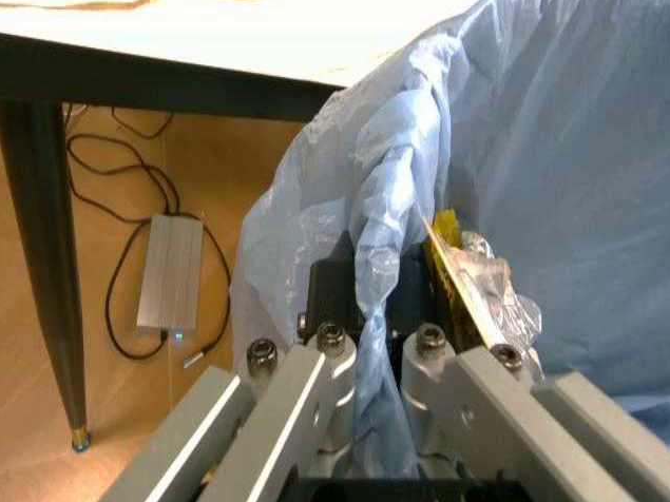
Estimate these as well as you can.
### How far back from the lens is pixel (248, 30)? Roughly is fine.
237 millimetres.

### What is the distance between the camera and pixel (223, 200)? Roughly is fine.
1051 millimetres.

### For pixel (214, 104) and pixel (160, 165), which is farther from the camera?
Pixel (160, 165).

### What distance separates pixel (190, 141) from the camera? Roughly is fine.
1094 millimetres.

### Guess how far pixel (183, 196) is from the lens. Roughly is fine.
1004 millimetres.

